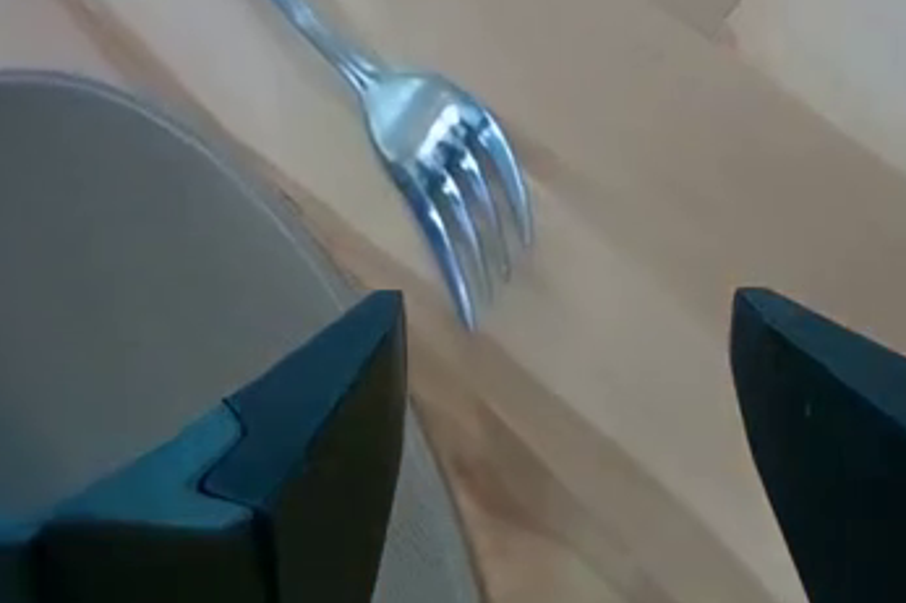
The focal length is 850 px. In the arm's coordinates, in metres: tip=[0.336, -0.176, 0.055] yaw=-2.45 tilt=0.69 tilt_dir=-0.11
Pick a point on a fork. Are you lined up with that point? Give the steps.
Fork: at (335, 50)
Going straight down, the gripper lands at: (718, 318)
Offset right in the picture ≈ -0.091 m
Offset up in the picture ≈ 0.062 m
Picture right, in the arm's axes = (cos(yaw), sin(yaw)) = (cos(-2.45), sin(-2.45)) = (-0.770, -0.638)
Picture up, in the arm's axes = (-sin(yaw), cos(yaw)) = (0.638, -0.770)
Move = offset right * picture right + offset up * picture up = -0.091 * (-0.770, -0.638) + 0.062 * (0.638, -0.770) = (0.110, 0.010) m
Goal = tip + move = (0.336, -0.176) + (0.110, 0.010) = (0.446, -0.166) m
Length of the move = sqrt(0.110^2 + 0.010^2) = 0.110 m
Lined up (within 0.02 m)? 0.110 >= 0.02, so no
